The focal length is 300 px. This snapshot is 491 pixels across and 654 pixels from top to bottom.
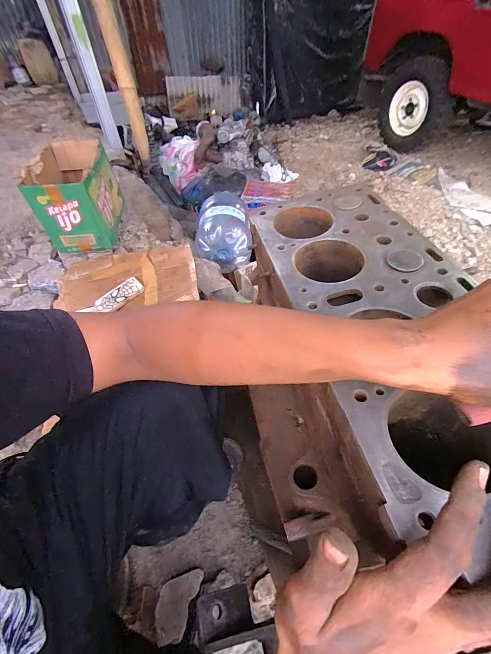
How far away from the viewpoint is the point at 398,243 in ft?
1.159

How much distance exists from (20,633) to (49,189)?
41.08 inches

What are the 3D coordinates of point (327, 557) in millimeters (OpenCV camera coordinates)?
(43, 121, 158)

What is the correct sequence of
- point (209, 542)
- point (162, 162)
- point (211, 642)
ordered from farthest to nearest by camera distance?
point (162, 162) → point (209, 542) → point (211, 642)

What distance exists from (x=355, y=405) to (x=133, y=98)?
77.88 inches

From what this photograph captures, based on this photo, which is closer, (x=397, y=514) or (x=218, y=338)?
(x=397, y=514)

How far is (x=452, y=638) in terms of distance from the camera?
0.159m

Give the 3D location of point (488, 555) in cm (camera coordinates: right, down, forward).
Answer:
(14.2, 13.3, 17.5)

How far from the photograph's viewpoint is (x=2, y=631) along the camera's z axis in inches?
8.64

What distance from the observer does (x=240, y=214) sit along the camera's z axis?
1249 mm

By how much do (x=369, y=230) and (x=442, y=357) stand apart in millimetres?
247

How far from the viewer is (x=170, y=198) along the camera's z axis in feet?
5.700

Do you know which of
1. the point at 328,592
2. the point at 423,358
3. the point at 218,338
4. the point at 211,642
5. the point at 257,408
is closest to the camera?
the point at 328,592

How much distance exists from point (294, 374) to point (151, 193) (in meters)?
1.526

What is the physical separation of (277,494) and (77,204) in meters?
1.009

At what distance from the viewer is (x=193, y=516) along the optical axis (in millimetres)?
531

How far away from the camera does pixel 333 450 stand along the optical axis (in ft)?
0.972

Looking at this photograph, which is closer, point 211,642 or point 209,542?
point 211,642

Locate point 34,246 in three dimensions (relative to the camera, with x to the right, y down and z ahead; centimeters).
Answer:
(-80.9, -30.8, 115.5)

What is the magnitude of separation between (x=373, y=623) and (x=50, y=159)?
141.1 cm

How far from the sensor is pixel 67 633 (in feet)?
1.092

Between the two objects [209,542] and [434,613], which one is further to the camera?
[209,542]

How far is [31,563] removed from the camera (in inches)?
13.62
